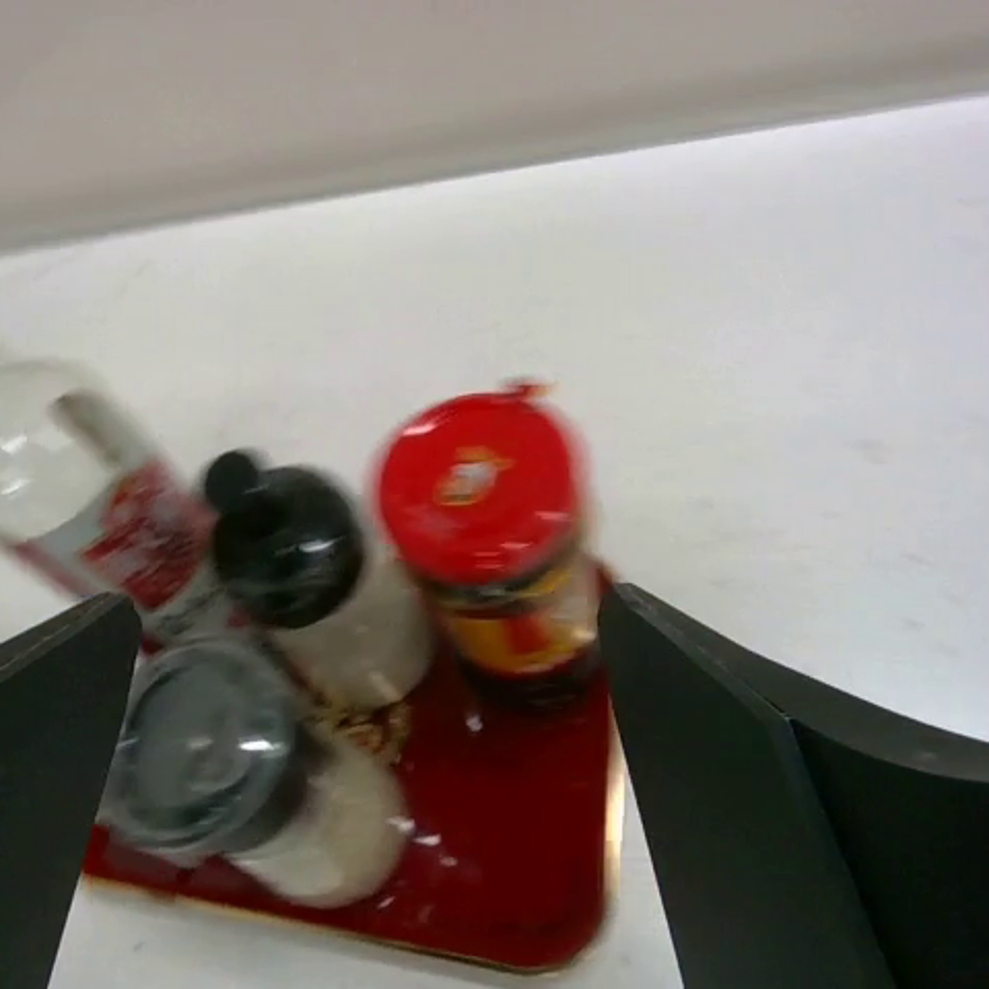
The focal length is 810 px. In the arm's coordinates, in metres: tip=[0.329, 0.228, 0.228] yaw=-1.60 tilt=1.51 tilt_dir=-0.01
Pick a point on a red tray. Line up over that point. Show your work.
Red tray: pixel (509, 835)
Where the gripper would land: (548, 856)
Gap right in the picture ≈ -0.014 m
Gap up in the picture ≈ 0.010 m
Picture right, in the arm's axes = (cos(yaw), sin(yaw)) = (cos(-1.60), sin(-1.60)) = (-0.029, -1.000)
Picture up, in the arm's axes = (-sin(yaw), cos(yaw)) = (1.000, -0.029)
Move = gap right · picture right + gap up · picture up = -0.014 · (-0.029, -1.000) + 0.010 · (1.000, -0.029) = (0.010, 0.014) m
Target = tip + move = (0.329, 0.228) + (0.010, 0.014) = (0.339, 0.242) m
Distance to move = √(0.010² + 0.014²) = 0.017 m
Lined up already (within 0.02 m)? 0.017 < 0.02, so yes
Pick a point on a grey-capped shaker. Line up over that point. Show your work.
Grey-capped shaker: pixel (209, 755)
Where the gripper would land: (548, 856)
Gap right in the picture ≈ -0.075 m
Gap up in the picture ≈ 0.007 m
Picture right, in the arm's axes = (cos(yaw), sin(yaw)) = (cos(-1.60), sin(-1.60)) = (-0.029, -1.000)
Picture up, in the arm's axes = (-sin(yaw), cos(yaw)) = (1.000, -0.029)
Move = gap right · picture right + gap up · picture up = -0.075 · (-0.029, -1.000) + 0.007 · (1.000, -0.029) = (0.009, 0.075) m
Target = tip + move = (0.329, 0.228) + (0.009, 0.075) = (0.338, 0.303) m
Distance to move = √(0.009² + 0.075²) = 0.076 m
Lined up already (within 0.02 m)? 0.076 ≥ 0.02, so no
